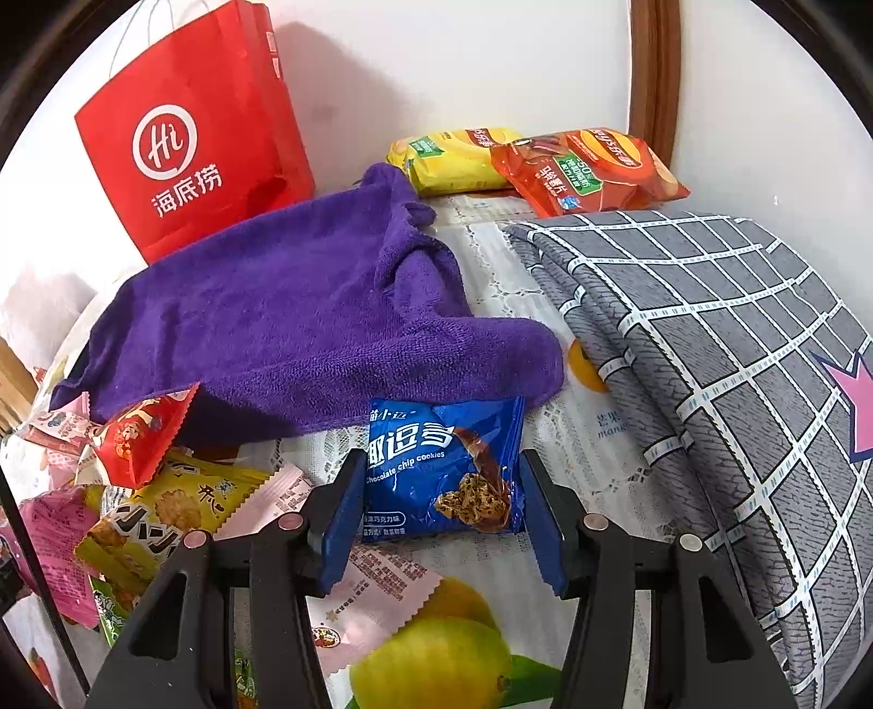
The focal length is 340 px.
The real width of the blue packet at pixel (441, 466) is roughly 4.9 cm.
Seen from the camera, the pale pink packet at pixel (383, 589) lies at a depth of 8.6 cm.
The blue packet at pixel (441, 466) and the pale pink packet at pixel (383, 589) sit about 4.4 cm from each other.
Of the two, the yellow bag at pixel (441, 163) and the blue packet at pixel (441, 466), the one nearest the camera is the blue packet.
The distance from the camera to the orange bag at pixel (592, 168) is 22.3 cm.
